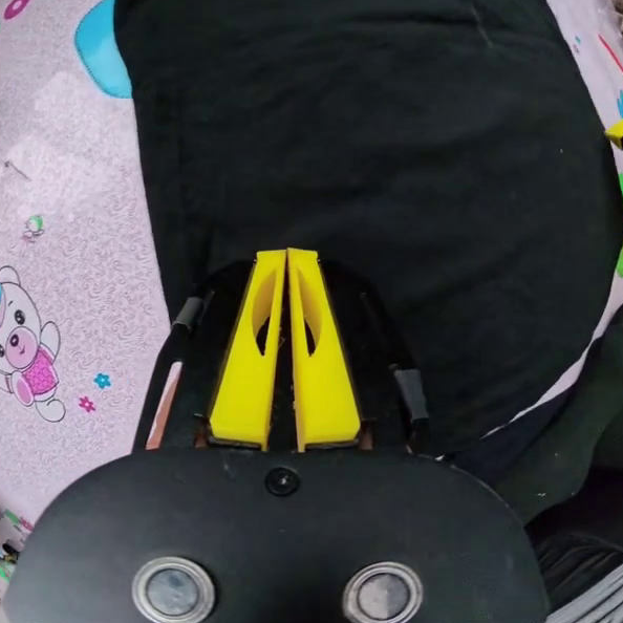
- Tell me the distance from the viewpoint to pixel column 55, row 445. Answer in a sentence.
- The camera is 20.6cm from pixel column 55, row 445.
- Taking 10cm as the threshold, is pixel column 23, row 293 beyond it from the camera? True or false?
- true
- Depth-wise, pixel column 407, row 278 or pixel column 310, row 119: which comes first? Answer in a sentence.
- Pixel column 310, row 119 is in front.
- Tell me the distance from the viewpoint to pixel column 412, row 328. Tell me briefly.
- Somewhere near 22.3cm.
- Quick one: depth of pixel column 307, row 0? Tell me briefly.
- Estimated at 14.5cm.
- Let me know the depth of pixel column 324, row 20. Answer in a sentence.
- I'd estimate 15.2cm.
